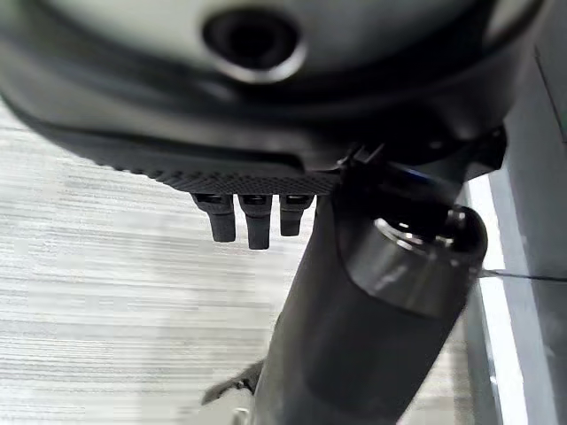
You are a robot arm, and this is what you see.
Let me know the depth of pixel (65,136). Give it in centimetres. About 5.6 centimetres
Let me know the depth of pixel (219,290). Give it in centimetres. About 57.4 centimetres
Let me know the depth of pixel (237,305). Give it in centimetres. About 57.4 centimetres
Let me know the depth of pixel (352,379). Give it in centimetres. About 7.5 centimetres
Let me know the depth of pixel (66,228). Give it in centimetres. About 54.8 centimetres
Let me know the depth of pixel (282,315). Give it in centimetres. About 10.1 centimetres
